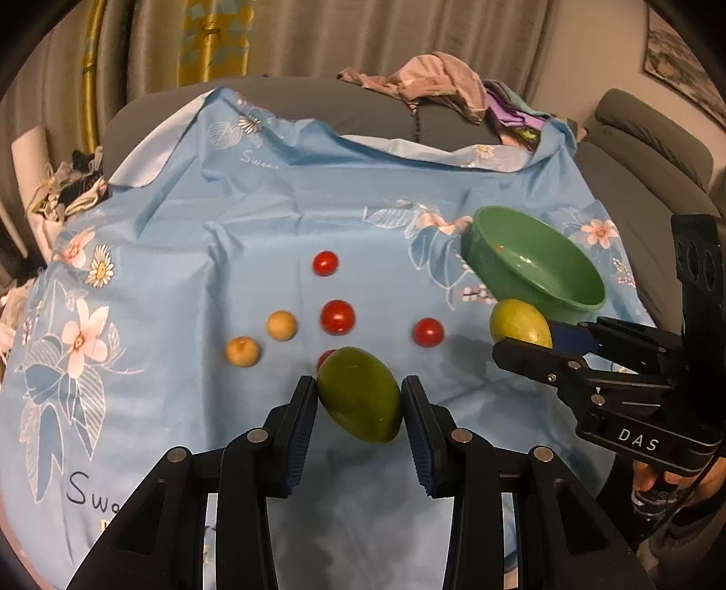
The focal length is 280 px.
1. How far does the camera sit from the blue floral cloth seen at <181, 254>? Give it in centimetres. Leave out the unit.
24.3
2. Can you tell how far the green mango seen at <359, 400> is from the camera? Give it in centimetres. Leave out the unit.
10.1
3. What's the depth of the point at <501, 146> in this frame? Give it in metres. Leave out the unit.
0.570
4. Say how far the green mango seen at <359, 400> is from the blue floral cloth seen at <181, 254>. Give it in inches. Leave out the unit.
9.9
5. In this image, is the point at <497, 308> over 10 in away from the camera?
No.
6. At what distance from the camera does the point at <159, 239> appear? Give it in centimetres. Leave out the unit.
27.2
